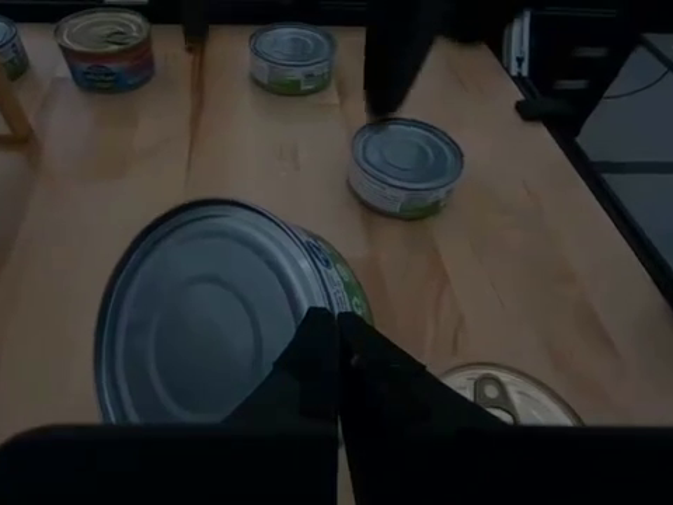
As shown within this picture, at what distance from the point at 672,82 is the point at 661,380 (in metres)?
2.577

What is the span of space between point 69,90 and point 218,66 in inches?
5.78

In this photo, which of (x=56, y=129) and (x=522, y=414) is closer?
(x=522, y=414)

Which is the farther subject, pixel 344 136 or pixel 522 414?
pixel 344 136

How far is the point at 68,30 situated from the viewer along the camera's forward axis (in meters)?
0.400

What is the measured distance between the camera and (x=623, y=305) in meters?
0.319

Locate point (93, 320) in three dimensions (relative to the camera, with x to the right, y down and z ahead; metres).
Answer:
(-0.148, 0.041, 0.264)

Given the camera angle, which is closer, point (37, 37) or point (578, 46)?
point (37, 37)

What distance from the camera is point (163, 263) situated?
134mm

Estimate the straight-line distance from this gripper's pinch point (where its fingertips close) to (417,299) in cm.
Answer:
20.0

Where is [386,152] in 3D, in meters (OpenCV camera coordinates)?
(0.037, -0.076, 0.349)

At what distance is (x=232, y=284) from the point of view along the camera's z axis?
12.6cm

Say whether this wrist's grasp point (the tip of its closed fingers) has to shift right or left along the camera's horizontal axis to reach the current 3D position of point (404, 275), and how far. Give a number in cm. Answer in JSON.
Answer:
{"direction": "right", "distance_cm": 4.4}

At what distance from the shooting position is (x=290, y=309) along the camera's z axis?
11.9 centimetres

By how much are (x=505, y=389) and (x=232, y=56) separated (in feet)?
1.401

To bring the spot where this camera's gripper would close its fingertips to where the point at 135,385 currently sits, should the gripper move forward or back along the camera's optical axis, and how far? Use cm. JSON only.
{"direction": "forward", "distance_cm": 2.1}

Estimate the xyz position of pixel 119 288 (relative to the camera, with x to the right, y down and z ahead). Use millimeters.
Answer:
(-68, 11, 136)

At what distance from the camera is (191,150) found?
37.6cm

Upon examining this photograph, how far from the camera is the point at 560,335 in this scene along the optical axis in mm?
297

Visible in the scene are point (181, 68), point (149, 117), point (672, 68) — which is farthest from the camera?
point (672, 68)

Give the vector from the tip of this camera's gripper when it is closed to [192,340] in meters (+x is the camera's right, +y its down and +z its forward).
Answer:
(-0.043, 0.005, 0.018)

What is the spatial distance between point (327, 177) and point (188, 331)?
26.0cm

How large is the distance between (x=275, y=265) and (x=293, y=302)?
0.011m

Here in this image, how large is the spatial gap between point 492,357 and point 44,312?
276mm

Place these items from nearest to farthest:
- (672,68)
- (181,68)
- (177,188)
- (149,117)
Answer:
(177,188)
(149,117)
(181,68)
(672,68)

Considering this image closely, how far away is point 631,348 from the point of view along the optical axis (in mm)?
297

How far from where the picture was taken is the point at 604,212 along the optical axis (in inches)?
14.97
